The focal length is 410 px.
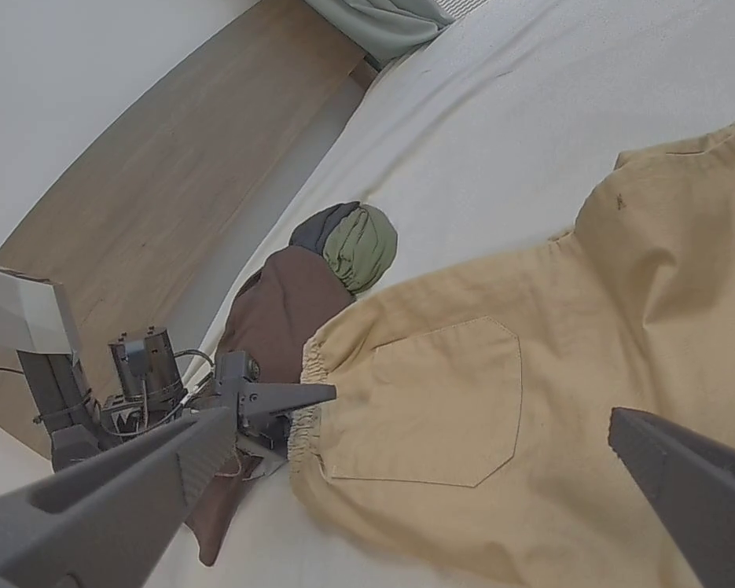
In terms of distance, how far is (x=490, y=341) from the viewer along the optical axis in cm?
28.6

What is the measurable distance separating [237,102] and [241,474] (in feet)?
3.173

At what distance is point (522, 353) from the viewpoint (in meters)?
0.267

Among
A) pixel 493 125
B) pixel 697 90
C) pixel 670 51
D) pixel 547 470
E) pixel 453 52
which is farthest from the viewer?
pixel 453 52

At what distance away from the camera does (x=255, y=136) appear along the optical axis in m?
1.068

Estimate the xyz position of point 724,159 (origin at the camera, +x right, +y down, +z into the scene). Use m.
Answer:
(0.226, -0.076, 0.190)

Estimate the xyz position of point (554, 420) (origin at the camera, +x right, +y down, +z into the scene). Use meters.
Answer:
(0.108, 0.078, 0.227)

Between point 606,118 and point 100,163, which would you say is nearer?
point 606,118

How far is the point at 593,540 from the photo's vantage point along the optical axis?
0.173 m

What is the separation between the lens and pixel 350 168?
82.4cm

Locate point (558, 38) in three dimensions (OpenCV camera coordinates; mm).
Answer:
(283, -373, 487)

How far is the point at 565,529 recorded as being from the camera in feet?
0.604

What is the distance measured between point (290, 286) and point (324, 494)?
326mm

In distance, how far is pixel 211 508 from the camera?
454 millimetres

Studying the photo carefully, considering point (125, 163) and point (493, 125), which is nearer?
point (493, 125)

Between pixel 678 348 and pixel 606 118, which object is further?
pixel 606 118

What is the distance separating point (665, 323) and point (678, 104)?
21.7 centimetres

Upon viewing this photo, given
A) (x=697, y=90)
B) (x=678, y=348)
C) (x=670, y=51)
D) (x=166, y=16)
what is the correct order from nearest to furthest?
(x=678, y=348) < (x=697, y=90) < (x=670, y=51) < (x=166, y=16)

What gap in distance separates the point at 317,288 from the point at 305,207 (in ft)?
1.323

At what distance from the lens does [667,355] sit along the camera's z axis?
174 mm

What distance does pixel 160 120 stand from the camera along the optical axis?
0.929 m

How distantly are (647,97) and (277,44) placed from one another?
115.1 centimetres

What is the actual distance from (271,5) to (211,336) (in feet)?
3.397
